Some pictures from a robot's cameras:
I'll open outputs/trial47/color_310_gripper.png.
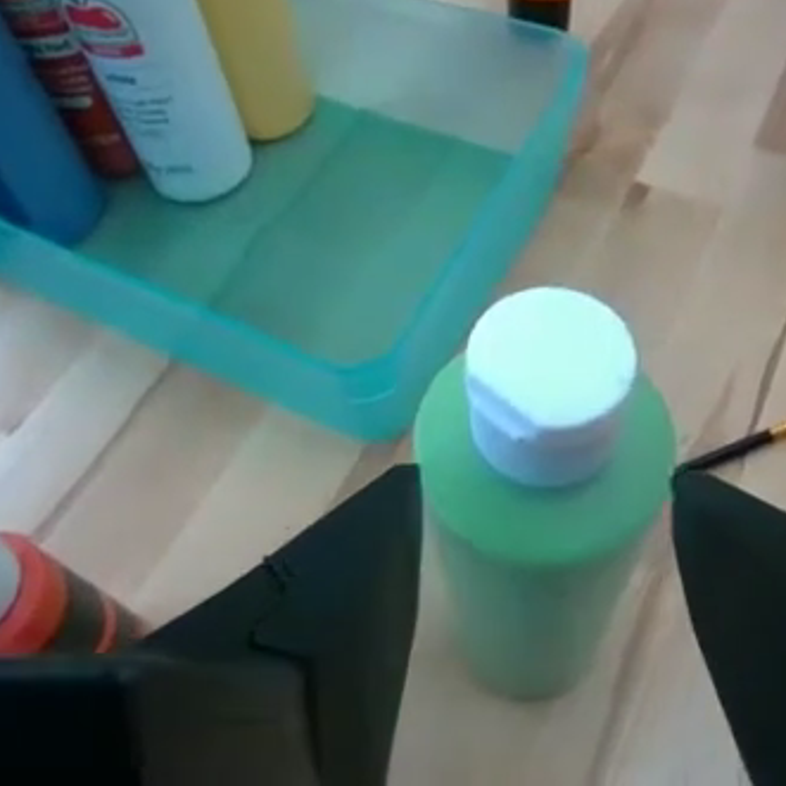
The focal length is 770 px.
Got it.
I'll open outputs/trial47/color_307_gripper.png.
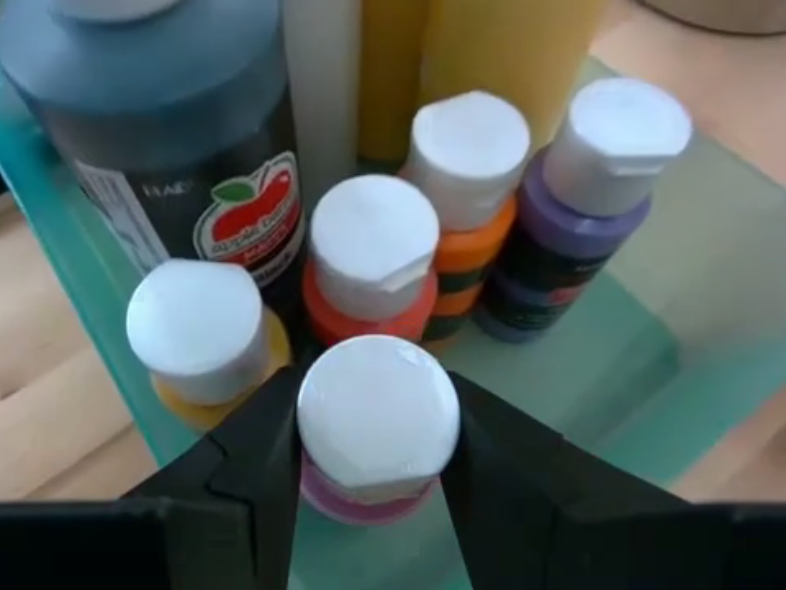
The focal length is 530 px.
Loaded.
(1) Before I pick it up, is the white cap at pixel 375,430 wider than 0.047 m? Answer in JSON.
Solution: {"estimate": false}
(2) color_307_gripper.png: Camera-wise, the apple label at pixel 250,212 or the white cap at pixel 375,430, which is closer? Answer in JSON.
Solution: {"estimate": "white cap"}
